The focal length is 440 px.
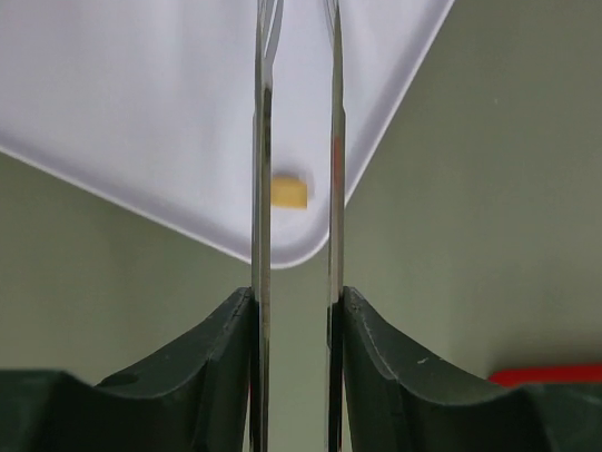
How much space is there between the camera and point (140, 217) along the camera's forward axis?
257mm

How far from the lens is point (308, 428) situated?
299 millimetres

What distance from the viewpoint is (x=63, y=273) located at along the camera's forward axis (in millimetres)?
264

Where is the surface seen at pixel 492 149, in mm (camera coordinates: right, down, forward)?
(112, -44, 257)

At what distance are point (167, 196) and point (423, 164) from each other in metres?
0.151

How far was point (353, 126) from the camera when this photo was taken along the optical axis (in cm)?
24.6

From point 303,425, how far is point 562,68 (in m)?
0.275

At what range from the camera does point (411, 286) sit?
276 millimetres

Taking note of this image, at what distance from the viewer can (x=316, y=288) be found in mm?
273

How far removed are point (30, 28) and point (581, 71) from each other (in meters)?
0.301

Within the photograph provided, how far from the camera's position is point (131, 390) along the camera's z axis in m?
0.065

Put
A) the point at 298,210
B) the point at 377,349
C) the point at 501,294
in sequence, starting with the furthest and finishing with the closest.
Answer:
the point at 501,294
the point at 298,210
the point at 377,349

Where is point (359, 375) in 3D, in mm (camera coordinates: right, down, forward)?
(13, 32, 92)

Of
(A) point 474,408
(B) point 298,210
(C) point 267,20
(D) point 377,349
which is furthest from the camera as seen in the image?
(B) point 298,210

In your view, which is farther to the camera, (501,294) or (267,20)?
(501,294)

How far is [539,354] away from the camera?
29.3 centimetres

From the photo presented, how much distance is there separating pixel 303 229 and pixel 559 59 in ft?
0.564

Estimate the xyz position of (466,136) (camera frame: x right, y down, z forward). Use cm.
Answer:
(9.6, -5.2, 25.4)

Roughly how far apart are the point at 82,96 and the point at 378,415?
236 millimetres

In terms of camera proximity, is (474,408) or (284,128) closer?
(474,408)

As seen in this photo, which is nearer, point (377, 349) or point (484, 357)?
point (377, 349)

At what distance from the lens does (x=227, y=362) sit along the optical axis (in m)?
0.088

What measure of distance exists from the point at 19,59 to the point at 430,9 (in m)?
0.220
